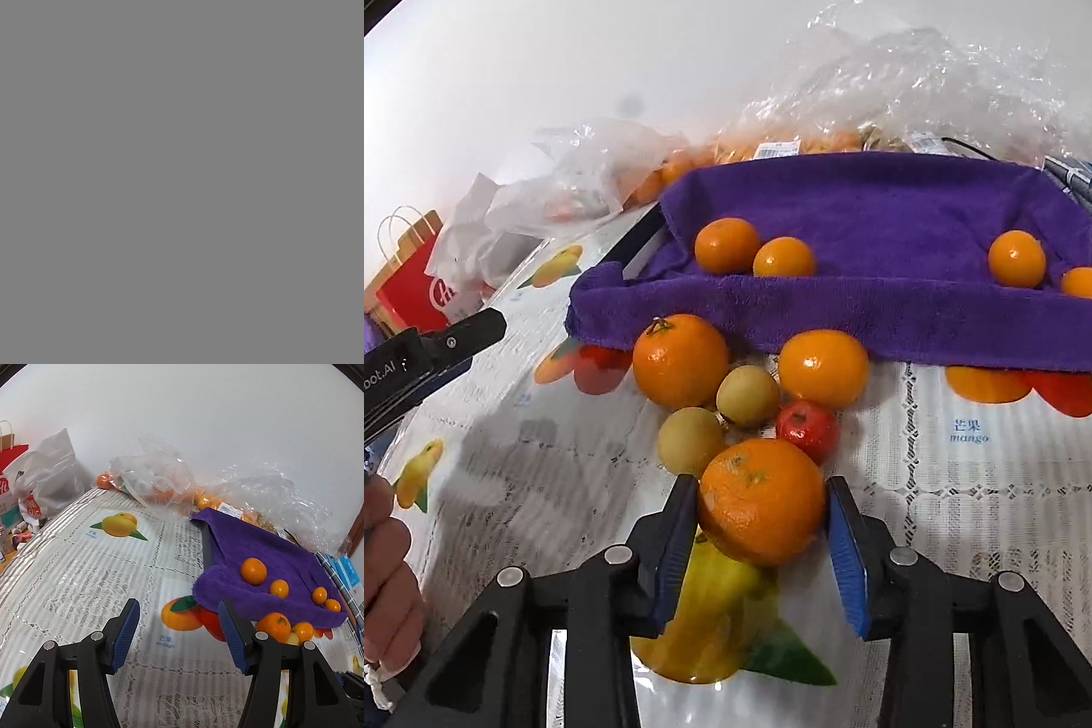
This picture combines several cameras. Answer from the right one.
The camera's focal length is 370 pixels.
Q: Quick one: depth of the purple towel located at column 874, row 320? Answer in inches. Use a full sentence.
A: The camera sees the purple towel located at column 874, row 320 at a depth of 5.8 in.
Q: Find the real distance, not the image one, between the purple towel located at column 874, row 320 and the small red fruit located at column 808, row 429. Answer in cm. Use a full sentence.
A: Between the purple towel located at column 874, row 320 and the small red fruit located at column 808, row 429, the distance is 5.6 cm.
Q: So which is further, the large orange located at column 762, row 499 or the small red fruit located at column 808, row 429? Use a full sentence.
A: Measured from the camera, the farther of the large orange located at column 762, row 499 and the small red fruit located at column 808, row 429 is the small red fruit.
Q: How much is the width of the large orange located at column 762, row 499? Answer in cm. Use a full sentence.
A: The large orange located at column 762, row 499 is roughly 3.7 cm across.
